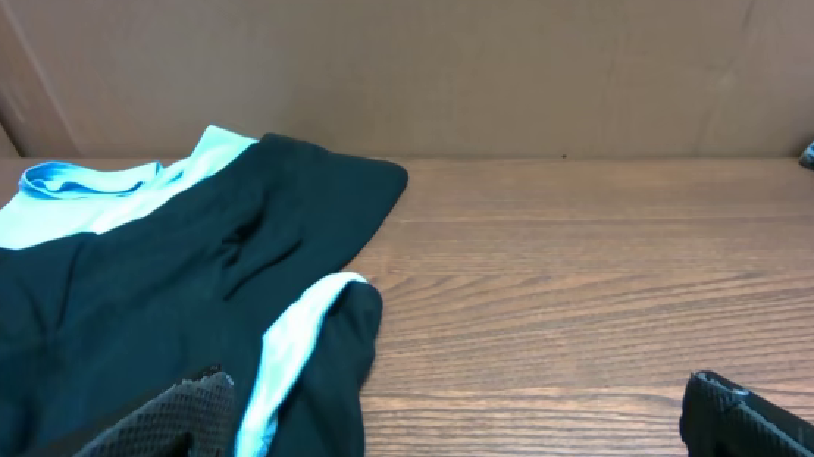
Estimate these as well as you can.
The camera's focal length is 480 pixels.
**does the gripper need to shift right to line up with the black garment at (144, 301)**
no

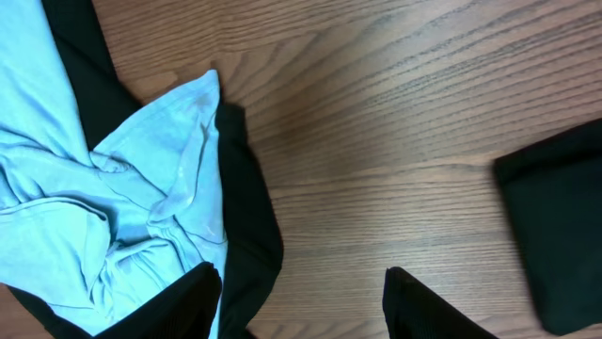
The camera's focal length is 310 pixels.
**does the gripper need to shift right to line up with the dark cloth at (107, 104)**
no

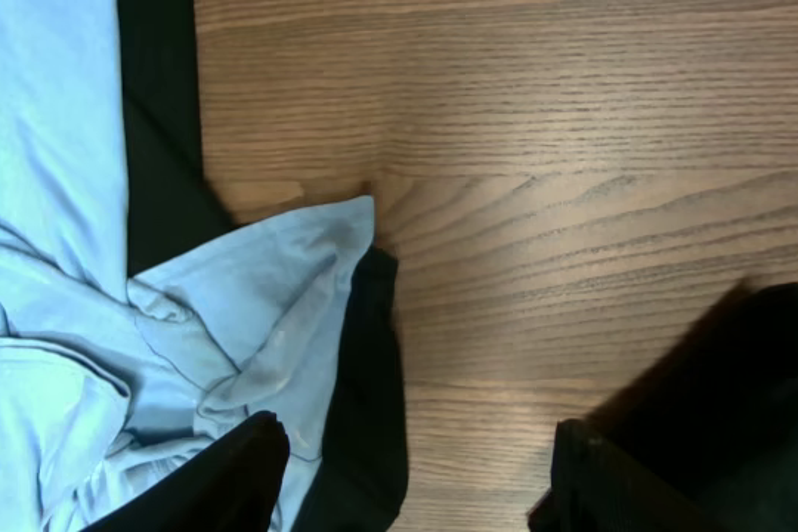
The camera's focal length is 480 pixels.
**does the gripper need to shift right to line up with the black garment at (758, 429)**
yes

